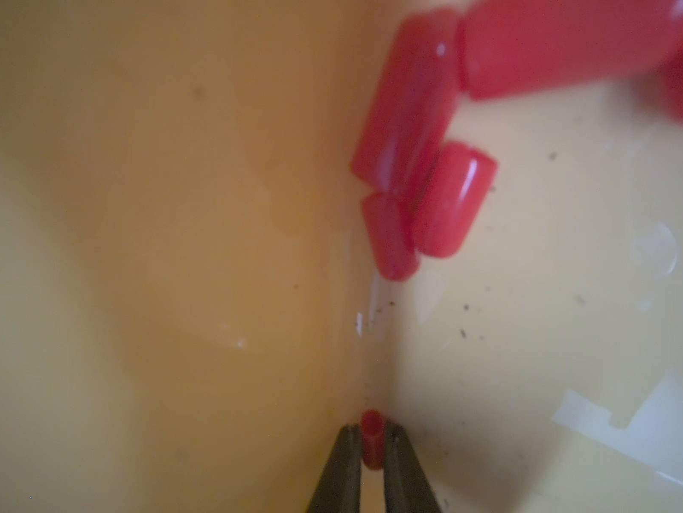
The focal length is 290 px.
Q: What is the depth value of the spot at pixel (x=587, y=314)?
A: roughly 6.2 cm
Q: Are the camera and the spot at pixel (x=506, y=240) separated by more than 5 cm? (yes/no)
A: yes
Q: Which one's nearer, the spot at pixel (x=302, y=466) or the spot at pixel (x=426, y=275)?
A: the spot at pixel (x=426, y=275)
